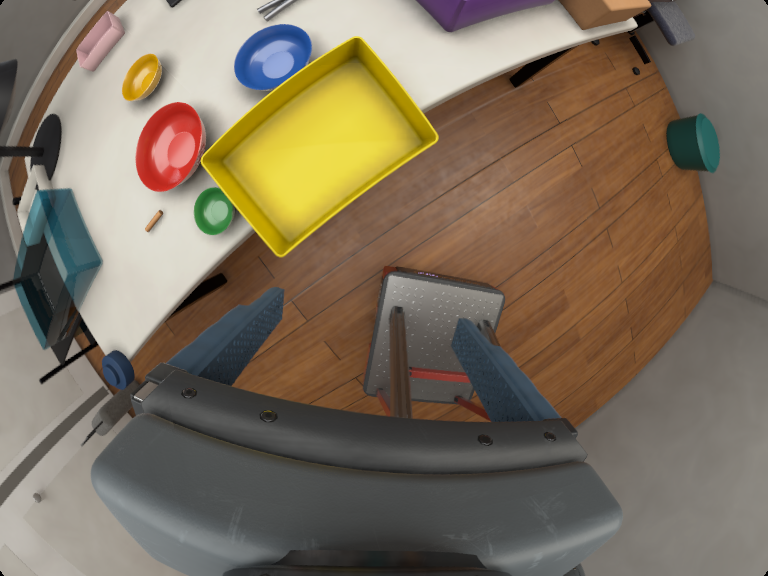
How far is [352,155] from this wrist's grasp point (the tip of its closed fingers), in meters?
0.373

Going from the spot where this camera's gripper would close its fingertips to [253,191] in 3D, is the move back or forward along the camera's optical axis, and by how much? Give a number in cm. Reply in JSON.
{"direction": "forward", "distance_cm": 26.4}

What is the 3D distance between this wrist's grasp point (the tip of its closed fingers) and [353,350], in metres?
1.238

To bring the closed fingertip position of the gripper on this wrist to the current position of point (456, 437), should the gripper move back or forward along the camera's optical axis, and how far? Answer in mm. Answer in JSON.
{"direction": "back", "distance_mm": 138}

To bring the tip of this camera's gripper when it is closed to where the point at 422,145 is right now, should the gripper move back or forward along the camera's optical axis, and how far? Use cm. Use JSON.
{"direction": "forward", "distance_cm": 25.4}

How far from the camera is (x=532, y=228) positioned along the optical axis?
1.272m

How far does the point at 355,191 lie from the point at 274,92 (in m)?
0.226

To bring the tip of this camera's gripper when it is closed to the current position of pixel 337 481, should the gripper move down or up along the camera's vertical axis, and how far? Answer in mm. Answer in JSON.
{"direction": "down", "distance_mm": 17}

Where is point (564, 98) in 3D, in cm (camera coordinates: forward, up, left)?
(108.3, 101.0, -96.2)

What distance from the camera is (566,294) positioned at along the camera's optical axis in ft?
4.515

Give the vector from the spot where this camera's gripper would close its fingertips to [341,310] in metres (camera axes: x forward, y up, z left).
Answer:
(1.136, -0.083, 0.190)

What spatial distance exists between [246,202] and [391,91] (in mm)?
312

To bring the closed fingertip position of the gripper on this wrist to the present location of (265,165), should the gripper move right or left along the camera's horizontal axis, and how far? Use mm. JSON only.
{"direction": "left", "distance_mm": 204}

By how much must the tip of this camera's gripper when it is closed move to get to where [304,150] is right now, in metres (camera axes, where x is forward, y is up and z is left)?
(0.250, 0.266, 0.131)

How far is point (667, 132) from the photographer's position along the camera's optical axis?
3.555 feet

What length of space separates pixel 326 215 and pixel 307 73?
24.7 cm

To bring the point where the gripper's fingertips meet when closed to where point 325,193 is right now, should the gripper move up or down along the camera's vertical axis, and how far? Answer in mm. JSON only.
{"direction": "up", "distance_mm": 193}

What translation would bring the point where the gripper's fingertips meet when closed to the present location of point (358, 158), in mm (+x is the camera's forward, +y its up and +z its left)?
(268, 253, 35)

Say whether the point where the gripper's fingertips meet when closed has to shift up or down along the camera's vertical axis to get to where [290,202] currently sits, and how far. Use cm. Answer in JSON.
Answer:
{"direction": "up", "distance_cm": 17.8}

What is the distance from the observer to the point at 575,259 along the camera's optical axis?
132.4 cm
